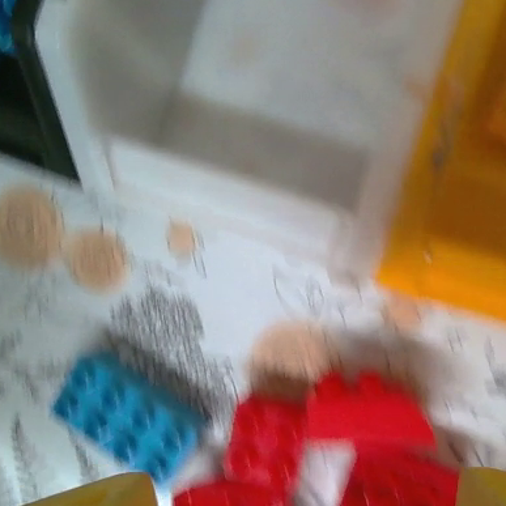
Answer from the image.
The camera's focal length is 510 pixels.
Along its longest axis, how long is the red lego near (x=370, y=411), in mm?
around 43 mm
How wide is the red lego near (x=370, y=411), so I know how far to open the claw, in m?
around 0.027 m
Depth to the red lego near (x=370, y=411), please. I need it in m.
around 0.189 m
